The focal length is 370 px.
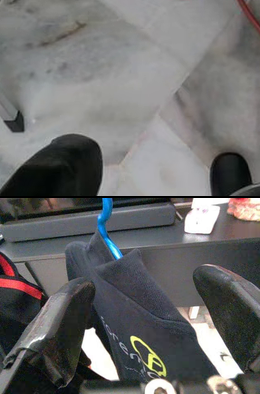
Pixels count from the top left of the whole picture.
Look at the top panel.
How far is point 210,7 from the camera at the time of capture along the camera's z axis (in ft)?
1.96

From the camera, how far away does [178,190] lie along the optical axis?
1.964 feet

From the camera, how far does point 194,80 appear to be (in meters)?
0.60

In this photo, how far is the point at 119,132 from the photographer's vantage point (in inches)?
24.46

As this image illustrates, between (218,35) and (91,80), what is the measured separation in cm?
22.6

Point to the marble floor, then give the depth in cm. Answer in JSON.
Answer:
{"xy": [83, 66], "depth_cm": 63.7}

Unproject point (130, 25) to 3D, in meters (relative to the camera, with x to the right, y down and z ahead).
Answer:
(0.002, -0.119, 0.624)

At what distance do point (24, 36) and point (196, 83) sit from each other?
11.81 inches

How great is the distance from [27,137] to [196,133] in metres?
0.28

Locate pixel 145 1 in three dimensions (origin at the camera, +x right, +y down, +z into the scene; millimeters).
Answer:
(27, -159, 620)

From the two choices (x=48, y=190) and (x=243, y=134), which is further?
(x=243, y=134)

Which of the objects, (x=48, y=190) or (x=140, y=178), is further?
(x=140, y=178)

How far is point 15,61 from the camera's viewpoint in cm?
65.9

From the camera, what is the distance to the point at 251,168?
1.895ft

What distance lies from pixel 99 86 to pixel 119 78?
0.04 metres

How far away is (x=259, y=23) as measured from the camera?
0.58m

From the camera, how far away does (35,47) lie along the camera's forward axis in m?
0.65
